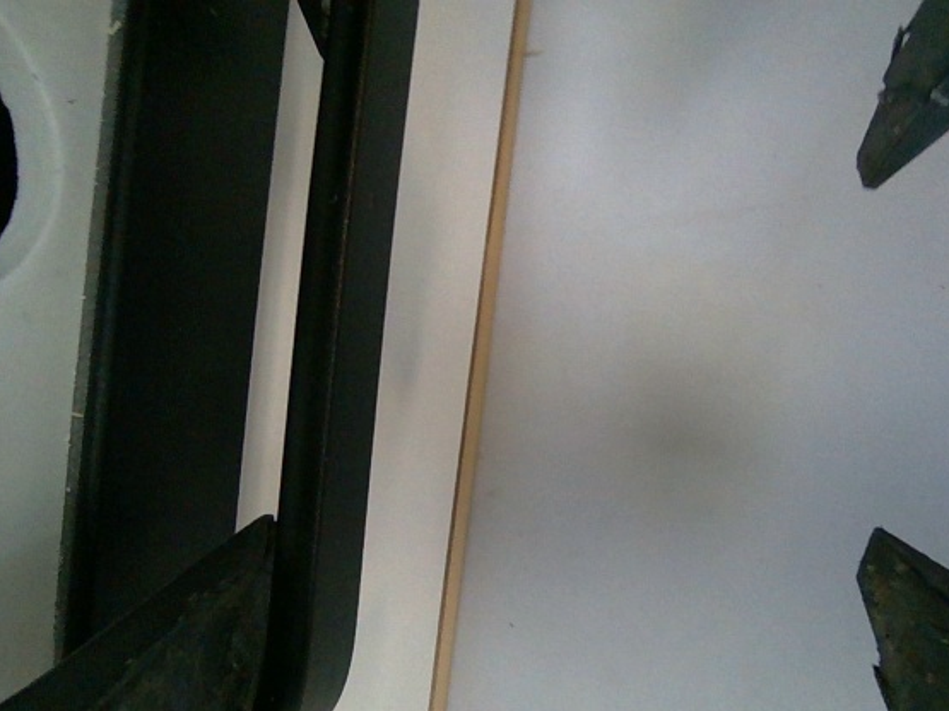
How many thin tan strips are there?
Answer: There is one thin tan strip.
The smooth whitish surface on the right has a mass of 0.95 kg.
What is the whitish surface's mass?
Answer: Its mass is 0.95 kg.
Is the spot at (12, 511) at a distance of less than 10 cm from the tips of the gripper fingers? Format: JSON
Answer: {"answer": true}
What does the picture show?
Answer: It shows a close view of pale flat panels, a thin tan strip and long black rail-like parts, with dark gripper fingertips at the edges.
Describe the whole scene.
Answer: A smooth whitish surface with a soft shadow fills the right side, bordered by a thin tan strip. To the left are a pale band, long black rail-like parts and a light panel with part of a dark round opening. Dark, worn gripper fingertips reach in from the edges.
